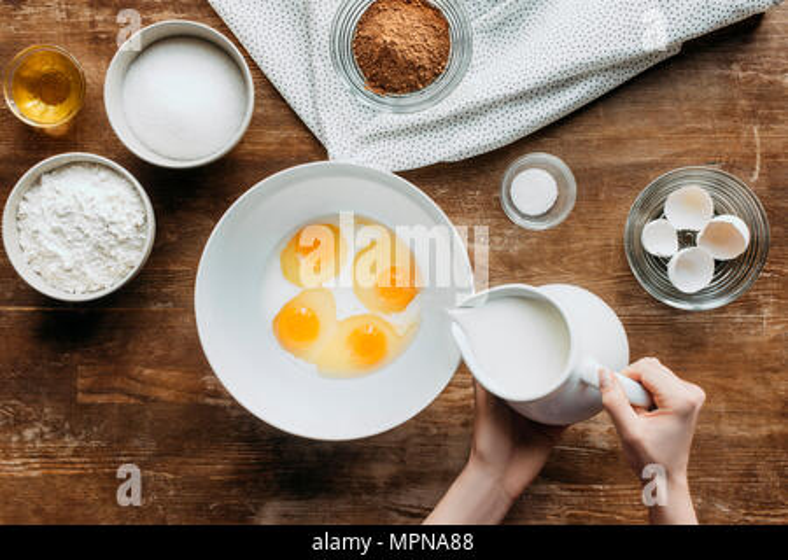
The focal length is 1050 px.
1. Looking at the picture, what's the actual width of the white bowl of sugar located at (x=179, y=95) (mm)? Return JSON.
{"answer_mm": 131}
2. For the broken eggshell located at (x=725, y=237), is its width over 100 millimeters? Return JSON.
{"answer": false}
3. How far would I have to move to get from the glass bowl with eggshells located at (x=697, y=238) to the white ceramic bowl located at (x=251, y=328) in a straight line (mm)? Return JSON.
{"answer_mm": 406}
